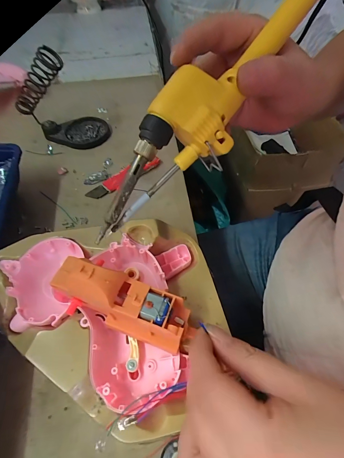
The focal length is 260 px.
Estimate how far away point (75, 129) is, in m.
0.32
